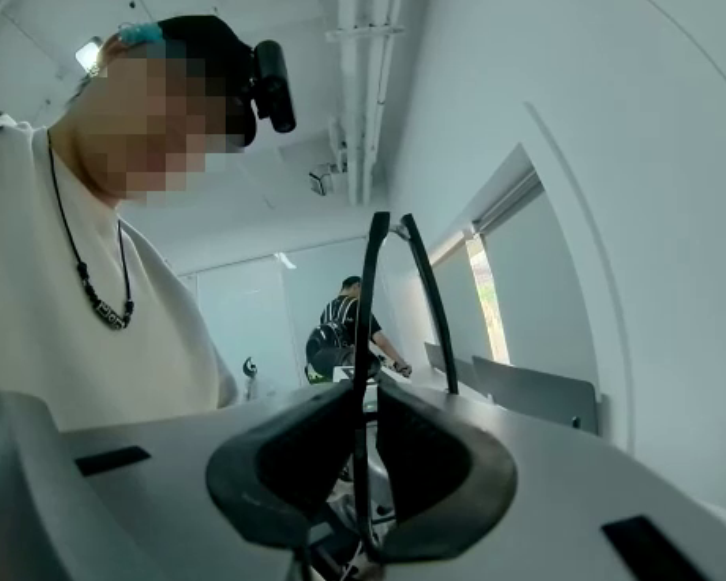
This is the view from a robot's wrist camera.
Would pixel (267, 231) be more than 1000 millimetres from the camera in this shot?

Yes.

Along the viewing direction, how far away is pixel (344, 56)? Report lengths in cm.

101.6 centimetres.

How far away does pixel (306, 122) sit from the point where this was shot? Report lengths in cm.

202.5 centimetres.

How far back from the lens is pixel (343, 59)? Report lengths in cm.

104.2 centimetres.

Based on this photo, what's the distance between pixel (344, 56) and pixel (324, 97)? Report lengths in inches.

33.8 inches.

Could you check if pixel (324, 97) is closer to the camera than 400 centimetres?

Yes.

